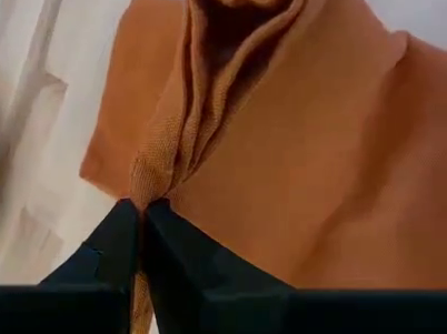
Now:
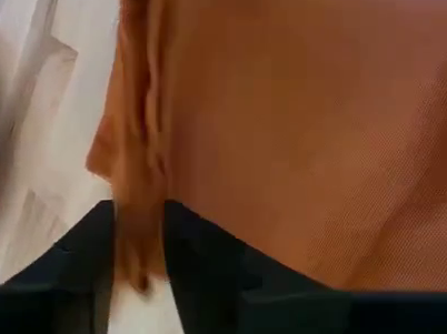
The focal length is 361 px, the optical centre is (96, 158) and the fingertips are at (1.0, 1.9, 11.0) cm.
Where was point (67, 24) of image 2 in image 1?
[59, 59]
